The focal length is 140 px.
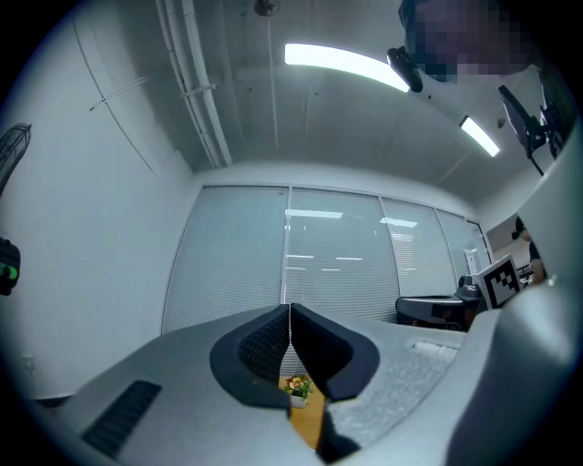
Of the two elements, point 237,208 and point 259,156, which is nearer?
point 237,208

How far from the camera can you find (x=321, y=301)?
3.444ft

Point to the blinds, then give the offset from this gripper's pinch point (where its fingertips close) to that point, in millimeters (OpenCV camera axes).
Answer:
(337,263), offset (412, 225, 1086)

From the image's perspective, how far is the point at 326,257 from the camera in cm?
122.2

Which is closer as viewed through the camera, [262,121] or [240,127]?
[240,127]

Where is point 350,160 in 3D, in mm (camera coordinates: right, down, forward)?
(907, -1110, 1881)

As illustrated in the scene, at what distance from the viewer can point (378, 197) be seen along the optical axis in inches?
61.52

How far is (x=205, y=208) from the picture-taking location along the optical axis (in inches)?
56.80

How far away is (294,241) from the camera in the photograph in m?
1.282

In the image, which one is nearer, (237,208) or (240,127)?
(237,208)

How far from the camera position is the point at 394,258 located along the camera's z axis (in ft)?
3.977

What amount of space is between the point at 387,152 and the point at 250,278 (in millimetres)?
3078

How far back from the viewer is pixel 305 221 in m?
1.382

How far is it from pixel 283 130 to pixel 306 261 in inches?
86.44

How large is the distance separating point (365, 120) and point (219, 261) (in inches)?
112.48

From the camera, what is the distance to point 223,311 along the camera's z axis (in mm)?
989

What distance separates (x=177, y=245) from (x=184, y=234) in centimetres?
14.3

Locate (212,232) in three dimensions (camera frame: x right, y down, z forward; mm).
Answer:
(-807, -2, 1311)
